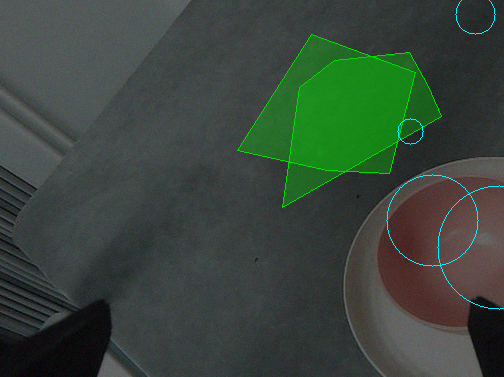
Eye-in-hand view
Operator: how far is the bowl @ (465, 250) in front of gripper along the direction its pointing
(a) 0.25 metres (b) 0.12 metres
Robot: a
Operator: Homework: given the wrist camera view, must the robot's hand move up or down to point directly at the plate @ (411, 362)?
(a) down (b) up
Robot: a
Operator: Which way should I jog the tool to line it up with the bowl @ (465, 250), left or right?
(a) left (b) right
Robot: b
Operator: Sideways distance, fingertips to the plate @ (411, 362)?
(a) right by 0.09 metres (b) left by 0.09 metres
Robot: a
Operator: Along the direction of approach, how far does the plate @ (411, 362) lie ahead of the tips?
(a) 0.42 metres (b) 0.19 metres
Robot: b
